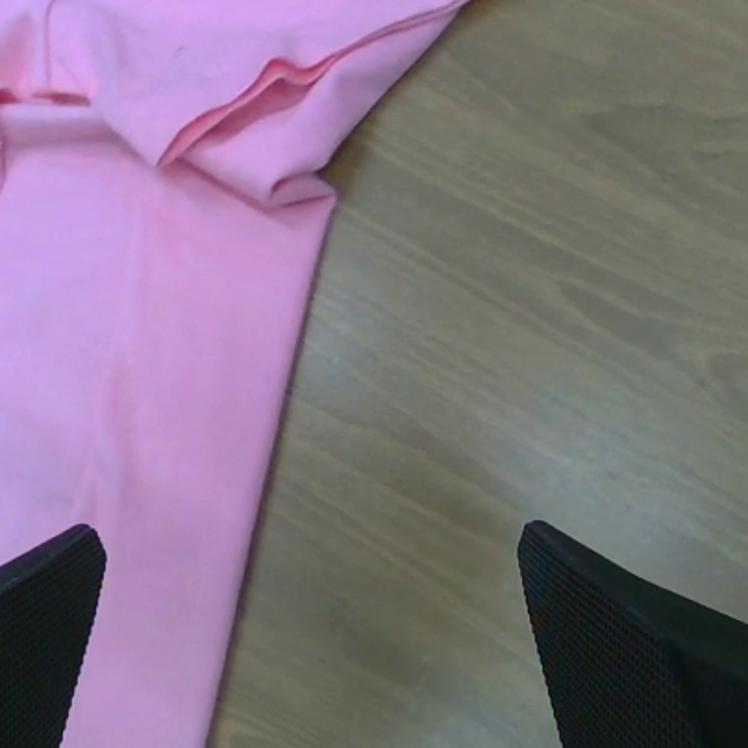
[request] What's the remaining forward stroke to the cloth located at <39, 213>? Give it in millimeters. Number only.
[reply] 182
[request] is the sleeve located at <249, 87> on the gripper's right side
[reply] no
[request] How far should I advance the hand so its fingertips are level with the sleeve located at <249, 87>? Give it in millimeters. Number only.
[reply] 202
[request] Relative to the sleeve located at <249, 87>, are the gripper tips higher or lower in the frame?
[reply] lower
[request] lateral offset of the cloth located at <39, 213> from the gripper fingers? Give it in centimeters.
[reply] left: 11.3
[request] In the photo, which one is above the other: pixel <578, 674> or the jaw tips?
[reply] the jaw tips
